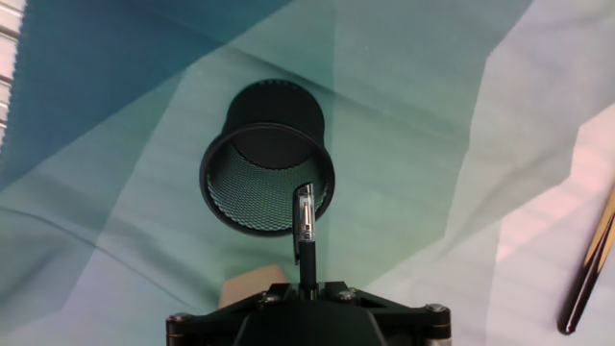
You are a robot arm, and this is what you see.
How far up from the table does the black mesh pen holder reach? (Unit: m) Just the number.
0.096
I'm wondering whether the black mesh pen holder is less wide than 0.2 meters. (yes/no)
yes
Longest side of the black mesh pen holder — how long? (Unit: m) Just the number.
0.122
